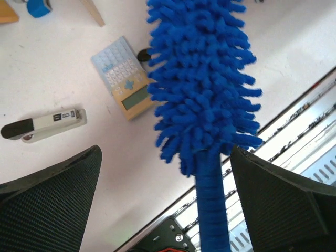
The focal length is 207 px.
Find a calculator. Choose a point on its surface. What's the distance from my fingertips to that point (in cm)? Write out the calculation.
Where the fingertips would meet: pixel (165, 150), depth ≈ 14.9 cm
Calculator: pixel (123, 78), depth ≈ 40.3 cm
Forward = object depth - fingertip depth = 40.3 - 14.9 = 25.4 cm
Right of the fingertips ≈ -8.5 cm
Down from the fingertips ≈ -10.9 cm
Total distance = √(forward² + right² + down²) = √(25.4² + (-8.5)² + (-10.9)²) = 28.9 cm
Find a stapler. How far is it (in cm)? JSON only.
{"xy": [45, 125], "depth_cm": 38.6}
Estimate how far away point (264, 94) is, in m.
0.365
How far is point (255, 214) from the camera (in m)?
0.109
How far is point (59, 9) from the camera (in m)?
0.481
